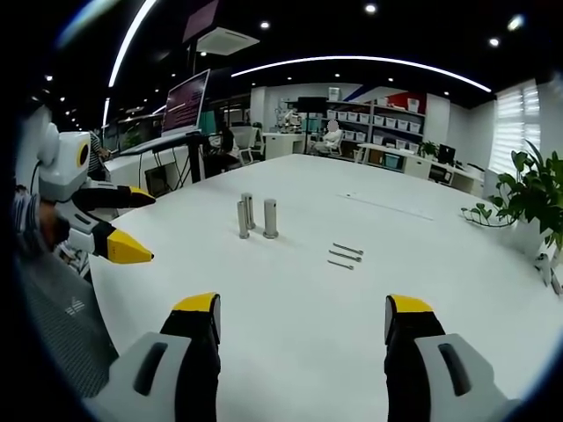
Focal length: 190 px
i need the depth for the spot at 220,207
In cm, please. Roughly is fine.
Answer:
41 centimeters.
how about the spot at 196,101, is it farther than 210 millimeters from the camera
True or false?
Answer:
True.
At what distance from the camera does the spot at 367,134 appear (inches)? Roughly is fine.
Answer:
174 inches.
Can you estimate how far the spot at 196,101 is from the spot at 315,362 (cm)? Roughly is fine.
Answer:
76 centimeters.
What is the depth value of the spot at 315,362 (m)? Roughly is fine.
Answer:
0.13 meters.
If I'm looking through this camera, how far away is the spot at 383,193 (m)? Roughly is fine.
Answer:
0.56 meters.
